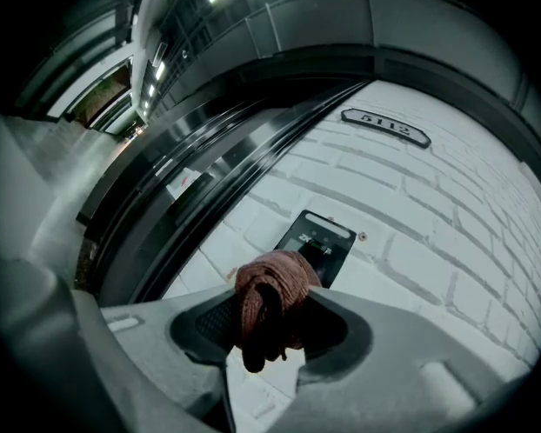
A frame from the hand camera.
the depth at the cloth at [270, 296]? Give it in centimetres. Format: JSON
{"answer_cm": 7.4}
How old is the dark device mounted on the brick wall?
Can't tell from the photo.
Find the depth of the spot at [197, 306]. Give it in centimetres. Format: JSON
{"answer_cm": 5.7}
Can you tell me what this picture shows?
It is a wide-angle view from a gripper with a brownish, fabric-like item at its tip, facing a white brick wall with a plaque and a dark device beside a dark frame, with a lit walkway off to the left.
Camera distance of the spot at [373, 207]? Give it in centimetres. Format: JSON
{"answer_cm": 16.2}
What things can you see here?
A white brick wall with a number plaque and a dark wall-mounted device, a dark-framed door or window, a walkway with lights, and a brownish fabric-like item at the gripper.
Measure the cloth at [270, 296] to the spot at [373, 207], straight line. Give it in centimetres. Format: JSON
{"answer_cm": 18.5}
